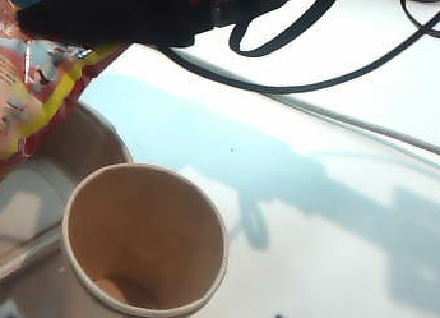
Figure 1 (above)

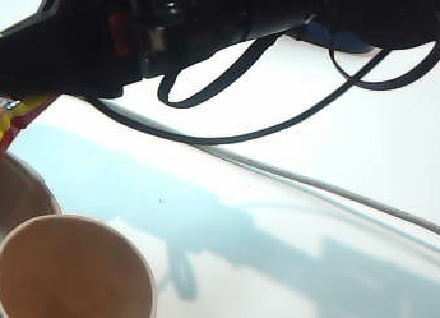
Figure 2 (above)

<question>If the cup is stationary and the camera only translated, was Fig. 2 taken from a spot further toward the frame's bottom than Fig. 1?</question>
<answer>No.</answer>
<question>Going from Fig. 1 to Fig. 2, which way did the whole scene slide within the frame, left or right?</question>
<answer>Left.</answer>
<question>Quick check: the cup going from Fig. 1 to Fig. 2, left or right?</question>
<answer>Left.</answer>
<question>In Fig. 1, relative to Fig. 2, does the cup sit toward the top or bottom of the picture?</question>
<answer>Top.</answer>
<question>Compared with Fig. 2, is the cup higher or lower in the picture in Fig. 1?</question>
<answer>Higher.</answer>
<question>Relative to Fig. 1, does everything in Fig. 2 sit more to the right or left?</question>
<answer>Left.</answer>
